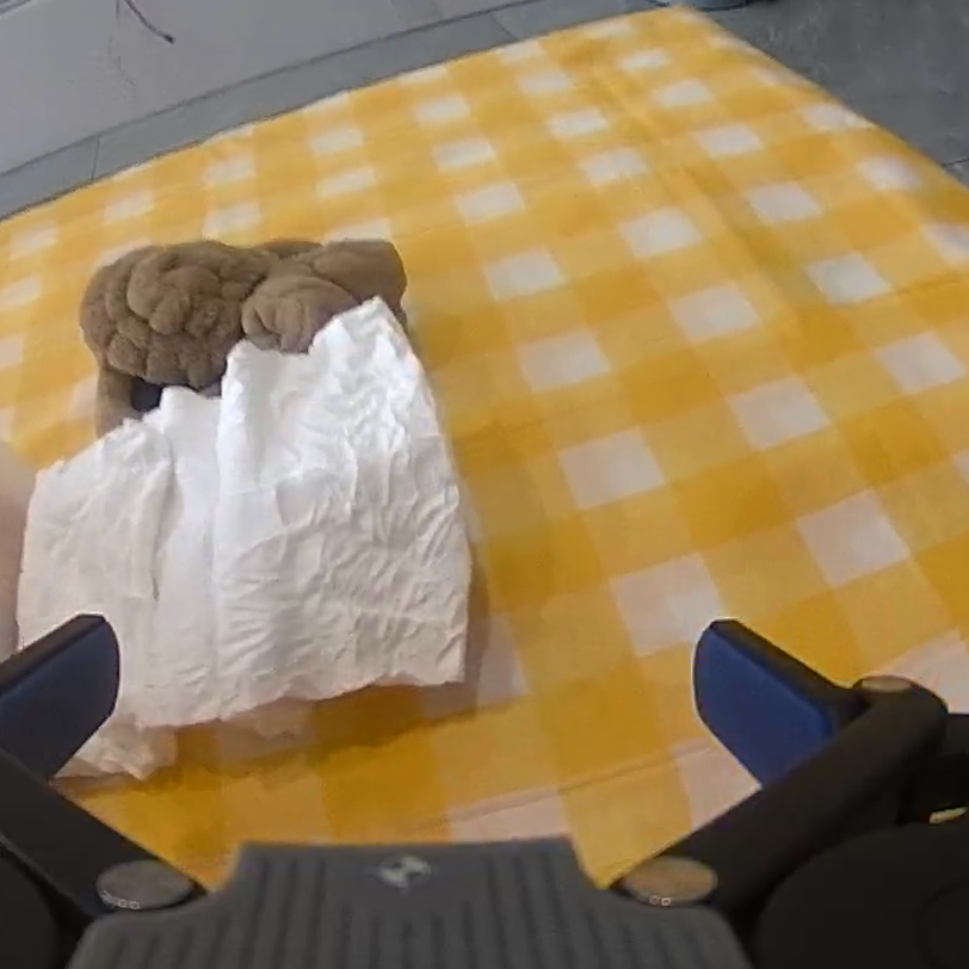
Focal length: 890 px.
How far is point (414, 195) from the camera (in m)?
0.418
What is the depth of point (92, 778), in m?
0.244
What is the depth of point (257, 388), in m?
0.255
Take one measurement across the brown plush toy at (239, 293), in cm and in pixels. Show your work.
Actual size ≈ 11.6 cm
Endpoints: (92, 352), (372, 241)
Size in the image = √((372 − 92)² + (352 − 241)²) = 301 px
